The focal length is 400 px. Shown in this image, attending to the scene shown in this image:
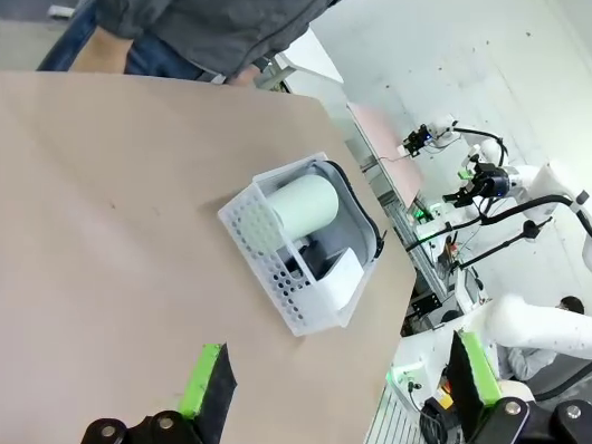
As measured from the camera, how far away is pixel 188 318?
0.383m

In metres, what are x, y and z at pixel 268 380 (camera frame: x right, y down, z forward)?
(-0.032, 0.179, 0.430)

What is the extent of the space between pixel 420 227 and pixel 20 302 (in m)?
2.121

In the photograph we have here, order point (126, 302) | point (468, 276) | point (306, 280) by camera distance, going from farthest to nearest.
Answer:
point (468, 276)
point (306, 280)
point (126, 302)

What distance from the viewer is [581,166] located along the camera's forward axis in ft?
9.165

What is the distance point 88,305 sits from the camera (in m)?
0.299

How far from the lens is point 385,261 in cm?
95.6

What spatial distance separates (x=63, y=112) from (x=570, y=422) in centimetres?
45.2

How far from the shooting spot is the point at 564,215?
10.130 ft

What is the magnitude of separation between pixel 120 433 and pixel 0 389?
0.205 meters

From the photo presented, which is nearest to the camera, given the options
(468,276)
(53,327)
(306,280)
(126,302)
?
(53,327)

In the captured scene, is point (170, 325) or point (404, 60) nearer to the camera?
point (170, 325)

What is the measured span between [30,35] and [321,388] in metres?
1.894

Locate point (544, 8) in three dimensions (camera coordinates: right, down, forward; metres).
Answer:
(2.114, -1.890, 2.680)

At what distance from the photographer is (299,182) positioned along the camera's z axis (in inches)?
22.18

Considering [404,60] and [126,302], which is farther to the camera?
[404,60]

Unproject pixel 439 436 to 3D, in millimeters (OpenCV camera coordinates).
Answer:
(420, 636, 1023)

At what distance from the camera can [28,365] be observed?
0.231m

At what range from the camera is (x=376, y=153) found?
197.1cm

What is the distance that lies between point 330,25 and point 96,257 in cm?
380.5

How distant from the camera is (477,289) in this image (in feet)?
8.680

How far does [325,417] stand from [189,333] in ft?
0.737
